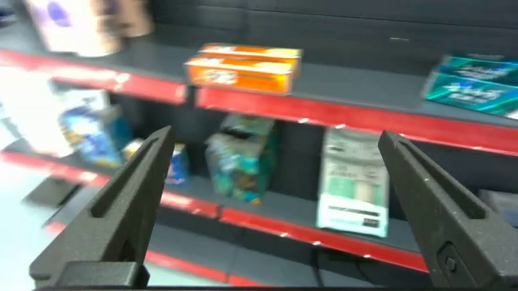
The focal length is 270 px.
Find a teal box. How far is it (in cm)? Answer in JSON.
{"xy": [95, 129], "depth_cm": 74.7}
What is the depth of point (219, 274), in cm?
96.5
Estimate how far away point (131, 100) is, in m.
0.937
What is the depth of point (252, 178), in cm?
68.5
